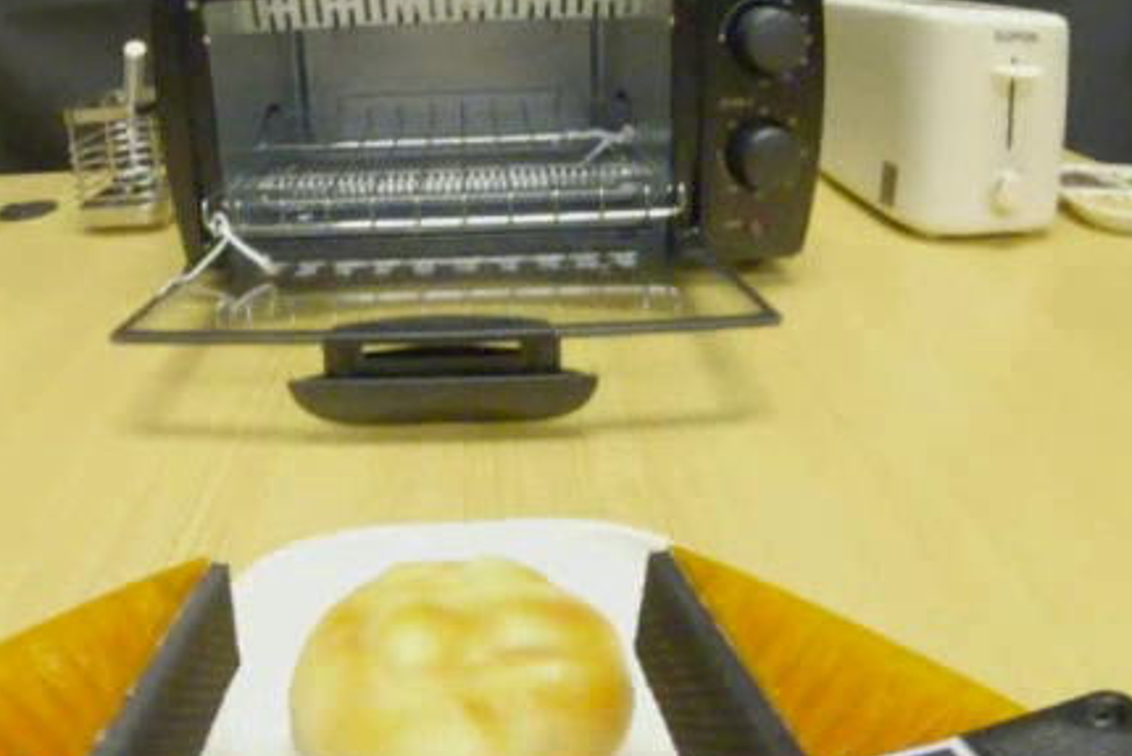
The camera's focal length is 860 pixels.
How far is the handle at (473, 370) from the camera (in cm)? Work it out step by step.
Physical span: about 9.3 cm
Edge pixels: (322, 370), (577, 370)
Span in the image = 577 - 322 = 255 px
Depth = focal length * physical span / span in the image = 860 * 9.3 / 255 = 31.4 cm
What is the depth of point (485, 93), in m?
0.638
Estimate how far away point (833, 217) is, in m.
0.560
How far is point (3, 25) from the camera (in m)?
0.789
